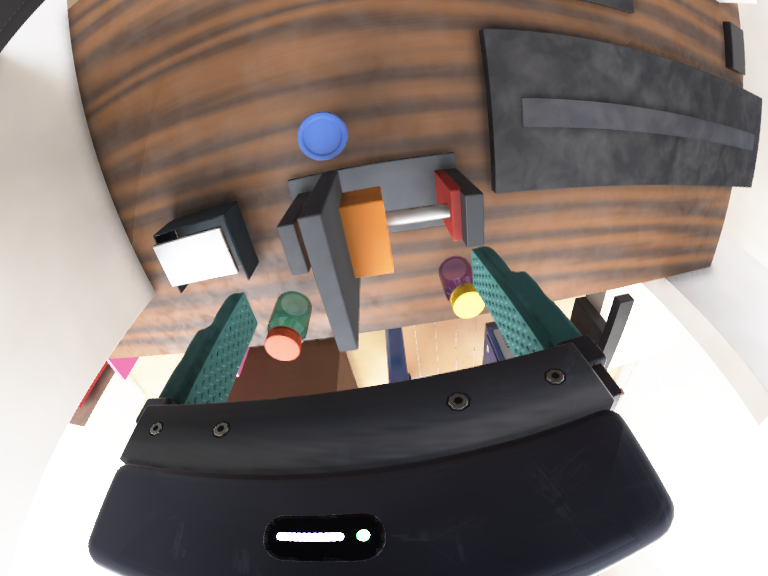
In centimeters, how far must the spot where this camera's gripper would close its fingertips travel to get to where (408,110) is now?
30.0

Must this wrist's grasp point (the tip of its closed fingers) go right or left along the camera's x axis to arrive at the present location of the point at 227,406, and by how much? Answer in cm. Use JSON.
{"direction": "left", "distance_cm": 2.4}

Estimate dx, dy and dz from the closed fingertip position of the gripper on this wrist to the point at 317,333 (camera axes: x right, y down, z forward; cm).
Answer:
(-10.3, 7.9, 39.4)

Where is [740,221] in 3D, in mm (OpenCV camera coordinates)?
(1571, -293, 762)

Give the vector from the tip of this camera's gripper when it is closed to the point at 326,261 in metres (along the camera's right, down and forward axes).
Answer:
(-0.029, -0.019, 0.079)

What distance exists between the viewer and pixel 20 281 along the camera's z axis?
20.4 cm

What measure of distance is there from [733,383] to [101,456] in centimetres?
317.7

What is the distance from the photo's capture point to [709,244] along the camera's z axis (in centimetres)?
47.0

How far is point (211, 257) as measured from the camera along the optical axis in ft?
1.230

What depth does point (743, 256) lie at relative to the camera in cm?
50.2

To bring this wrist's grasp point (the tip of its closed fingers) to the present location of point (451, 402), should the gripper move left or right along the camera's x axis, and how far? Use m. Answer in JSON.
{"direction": "right", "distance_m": 0.025}

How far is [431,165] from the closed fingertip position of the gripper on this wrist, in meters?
0.292

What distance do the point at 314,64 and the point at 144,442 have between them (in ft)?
1.315

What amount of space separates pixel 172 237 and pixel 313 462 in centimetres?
48.4

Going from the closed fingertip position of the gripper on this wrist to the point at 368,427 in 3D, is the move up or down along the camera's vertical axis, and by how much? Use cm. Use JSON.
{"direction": "down", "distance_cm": 2.6}

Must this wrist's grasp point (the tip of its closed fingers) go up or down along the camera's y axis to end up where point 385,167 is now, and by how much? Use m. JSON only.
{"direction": "up", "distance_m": 0.152}

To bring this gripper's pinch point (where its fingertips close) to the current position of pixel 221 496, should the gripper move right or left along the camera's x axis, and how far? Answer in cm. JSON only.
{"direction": "left", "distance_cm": 1.7}

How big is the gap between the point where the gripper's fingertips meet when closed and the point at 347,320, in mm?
115

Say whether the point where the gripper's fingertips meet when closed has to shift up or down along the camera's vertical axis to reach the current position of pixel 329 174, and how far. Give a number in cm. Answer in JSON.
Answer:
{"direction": "up", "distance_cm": 11.4}

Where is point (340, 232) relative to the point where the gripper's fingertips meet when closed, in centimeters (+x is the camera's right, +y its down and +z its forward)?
(-2.6, -4.9, 12.8)
